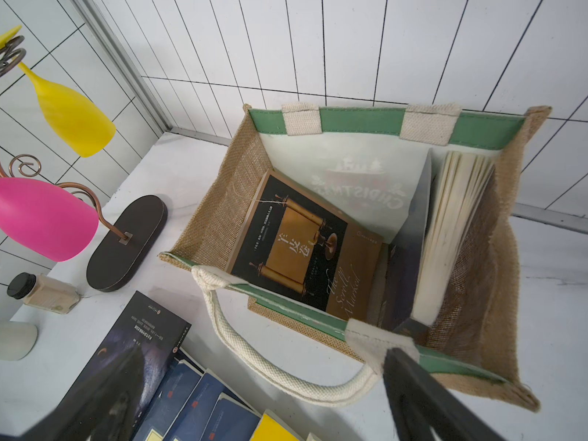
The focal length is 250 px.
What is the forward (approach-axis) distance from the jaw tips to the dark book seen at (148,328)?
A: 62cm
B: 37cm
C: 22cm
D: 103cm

C

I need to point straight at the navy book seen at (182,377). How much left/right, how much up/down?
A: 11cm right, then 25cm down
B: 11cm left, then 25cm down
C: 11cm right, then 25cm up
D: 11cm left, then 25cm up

B

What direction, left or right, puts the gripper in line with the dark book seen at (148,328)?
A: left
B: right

A

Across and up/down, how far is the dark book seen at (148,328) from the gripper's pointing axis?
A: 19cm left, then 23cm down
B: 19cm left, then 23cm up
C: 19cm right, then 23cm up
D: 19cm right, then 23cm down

A

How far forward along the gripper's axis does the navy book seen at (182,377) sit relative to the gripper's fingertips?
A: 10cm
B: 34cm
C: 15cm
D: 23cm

C

